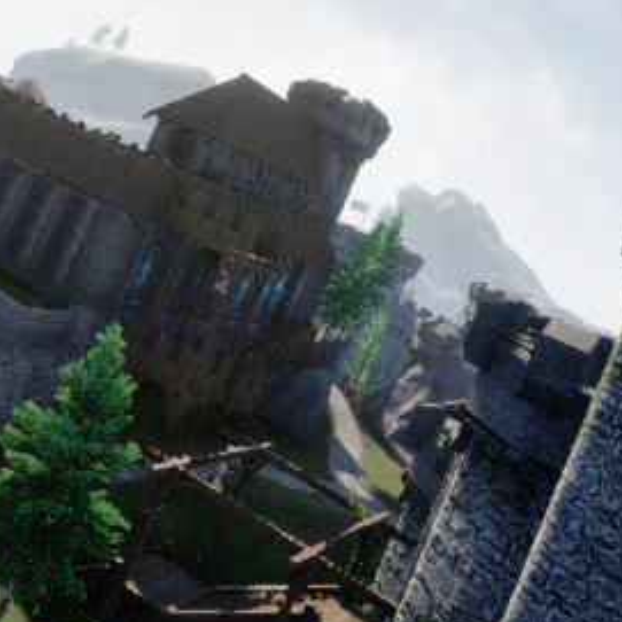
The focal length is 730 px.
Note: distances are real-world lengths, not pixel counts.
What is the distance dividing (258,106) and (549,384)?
42.5 m

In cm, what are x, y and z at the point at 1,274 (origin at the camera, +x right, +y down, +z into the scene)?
(-1747, -252, 4570)

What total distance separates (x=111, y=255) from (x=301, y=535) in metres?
19.4

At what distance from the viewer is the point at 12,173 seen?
155ft

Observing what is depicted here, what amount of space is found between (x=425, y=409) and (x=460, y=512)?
43.5 feet

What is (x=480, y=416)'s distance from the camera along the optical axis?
21.4 metres

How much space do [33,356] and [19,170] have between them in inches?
491

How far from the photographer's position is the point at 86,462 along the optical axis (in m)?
26.9

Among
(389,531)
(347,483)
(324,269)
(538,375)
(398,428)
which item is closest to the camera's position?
(538,375)

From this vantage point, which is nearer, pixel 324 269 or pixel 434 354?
pixel 324 269

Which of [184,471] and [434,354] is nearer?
[184,471]

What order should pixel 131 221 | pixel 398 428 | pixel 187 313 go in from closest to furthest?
1. pixel 131 221
2. pixel 187 313
3. pixel 398 428

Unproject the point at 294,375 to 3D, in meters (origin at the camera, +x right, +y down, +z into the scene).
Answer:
(-0.85, 4.87, 62.28)

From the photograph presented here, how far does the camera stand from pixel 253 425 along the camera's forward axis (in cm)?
5405

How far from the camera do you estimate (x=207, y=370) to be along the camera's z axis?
4326 centimetres

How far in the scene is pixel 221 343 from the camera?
182 feet

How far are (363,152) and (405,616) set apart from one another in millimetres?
50528

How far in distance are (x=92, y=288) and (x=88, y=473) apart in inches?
793

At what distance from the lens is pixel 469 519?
21.3 meters

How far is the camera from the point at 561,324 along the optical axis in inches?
765

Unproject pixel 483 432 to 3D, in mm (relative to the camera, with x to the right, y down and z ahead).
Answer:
(5081, 3408, 21314)

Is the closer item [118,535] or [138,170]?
[118,535]

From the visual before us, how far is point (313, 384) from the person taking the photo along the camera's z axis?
6216 cm
